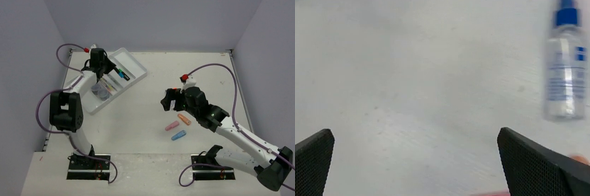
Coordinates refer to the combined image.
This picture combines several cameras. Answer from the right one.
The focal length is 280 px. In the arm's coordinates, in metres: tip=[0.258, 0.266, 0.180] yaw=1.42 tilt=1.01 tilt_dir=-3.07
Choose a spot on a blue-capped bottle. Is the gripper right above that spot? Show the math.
Blue-capped bottle: at (565, 67)
Going straight down, the gripper lands at: (468, 125)
Gap right in the image ≈ 0.098 m
Gap up in the image ≈ 0.055 m
Image right, in the arm's axes = (cos(yaw), sin(yaw)) = (cos(1.42), sin(1.42)) = (0.150, 0.989)
Image up, in the arm's axes = (-sin(yaw), cos(yaw)) = (-0.989, 0.150)
Move = gap right × image right + gap up × image up = 0.098 × (0.150, 0.989) + 0.055 × (-0.989, 0.150) = (-0.040, 0.105) m
New position = tip + move = (0.258, 0.266) + (-0.040, 0.105) = (0.218, 0.371) m
Length of the move = √((-0.040)² + 0.105²) = 0.112 m
Lined up (within 0.02 m)? 0.112 ≥ 0.02, so no
